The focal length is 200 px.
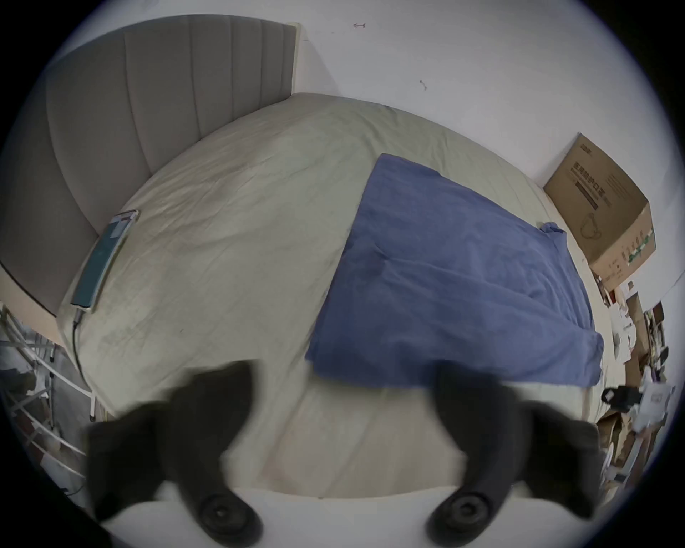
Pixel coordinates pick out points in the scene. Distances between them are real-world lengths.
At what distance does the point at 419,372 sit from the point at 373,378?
42 millimetres

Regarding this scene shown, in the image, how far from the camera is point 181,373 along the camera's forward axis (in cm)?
11.9

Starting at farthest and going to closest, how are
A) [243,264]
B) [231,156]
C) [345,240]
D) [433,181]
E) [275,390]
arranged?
[433,181], [231,156], [345,240], [243,264], [275,390]

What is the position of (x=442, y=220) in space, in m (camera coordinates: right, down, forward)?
(0.150, -0.082, 0.274)

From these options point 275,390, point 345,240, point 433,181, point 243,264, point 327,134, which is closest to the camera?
point 275,390

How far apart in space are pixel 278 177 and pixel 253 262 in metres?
0.15

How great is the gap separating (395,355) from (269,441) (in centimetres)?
12.2

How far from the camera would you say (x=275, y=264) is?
0.626 ft

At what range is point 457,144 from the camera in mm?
566

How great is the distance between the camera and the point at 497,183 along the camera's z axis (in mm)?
446

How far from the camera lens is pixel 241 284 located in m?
0.17

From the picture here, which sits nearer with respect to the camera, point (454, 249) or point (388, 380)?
point (388, 380)

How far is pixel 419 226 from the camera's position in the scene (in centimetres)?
25.5

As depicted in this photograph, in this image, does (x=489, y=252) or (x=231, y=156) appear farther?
(x=231, y=156)

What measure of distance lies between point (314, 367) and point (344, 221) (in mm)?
165

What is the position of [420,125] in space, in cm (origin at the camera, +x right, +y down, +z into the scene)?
(29.9, -57.7, 60.5)

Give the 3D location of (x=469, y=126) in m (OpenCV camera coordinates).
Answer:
(0.623, -0.733, 0.691)

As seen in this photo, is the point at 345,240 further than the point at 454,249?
No

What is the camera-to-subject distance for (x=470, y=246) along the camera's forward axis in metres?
0.26

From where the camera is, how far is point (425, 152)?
1.382 ft

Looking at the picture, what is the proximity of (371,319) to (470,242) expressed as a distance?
20.4 cm

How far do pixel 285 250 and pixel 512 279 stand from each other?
0.33 meters

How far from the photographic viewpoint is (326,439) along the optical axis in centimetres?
11.7
